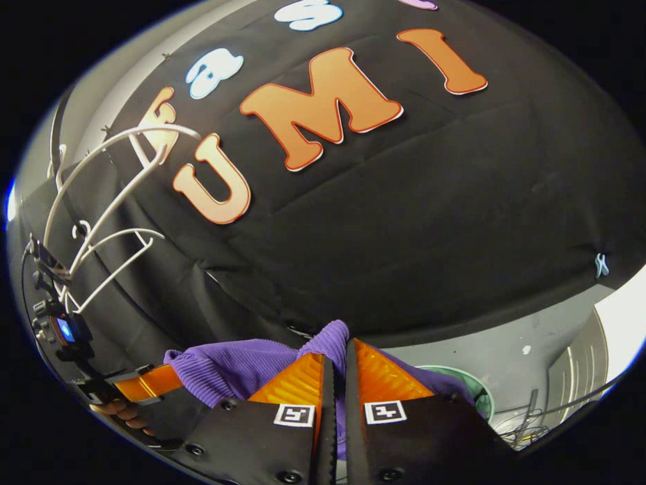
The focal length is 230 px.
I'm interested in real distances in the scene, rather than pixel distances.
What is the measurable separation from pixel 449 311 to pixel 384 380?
1009 millimetres

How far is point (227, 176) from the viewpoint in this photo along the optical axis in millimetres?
680

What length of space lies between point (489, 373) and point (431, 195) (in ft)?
3.270

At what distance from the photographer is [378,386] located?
0.073 meters

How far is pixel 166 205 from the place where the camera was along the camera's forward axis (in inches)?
32.53

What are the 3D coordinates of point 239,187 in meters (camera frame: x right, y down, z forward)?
(-0.285, -0.210, 0.698)

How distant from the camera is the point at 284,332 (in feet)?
3.733

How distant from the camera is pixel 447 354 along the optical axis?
95.4 cm

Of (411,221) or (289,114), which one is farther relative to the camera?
(411,221)

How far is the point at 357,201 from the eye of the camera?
26.26 inches

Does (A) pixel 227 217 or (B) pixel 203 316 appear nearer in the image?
(A) pixel 227 217

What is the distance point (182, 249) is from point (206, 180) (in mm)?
464

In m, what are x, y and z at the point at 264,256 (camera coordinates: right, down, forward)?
(-0.238, 0.065, 0.886)

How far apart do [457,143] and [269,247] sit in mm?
770

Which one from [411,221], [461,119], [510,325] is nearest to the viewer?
[461,119]

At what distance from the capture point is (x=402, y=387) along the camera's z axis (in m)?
0.070

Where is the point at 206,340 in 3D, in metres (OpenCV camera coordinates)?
(-0.547, 0.507, 0.840)

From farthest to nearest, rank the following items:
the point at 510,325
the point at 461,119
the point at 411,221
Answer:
the point at 510,325 > the point at 411,221 > the point at 461,119

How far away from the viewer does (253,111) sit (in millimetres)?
548

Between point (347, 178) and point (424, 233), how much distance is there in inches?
12.70

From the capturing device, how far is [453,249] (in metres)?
0.685

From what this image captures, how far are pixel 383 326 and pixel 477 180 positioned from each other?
87.5cm
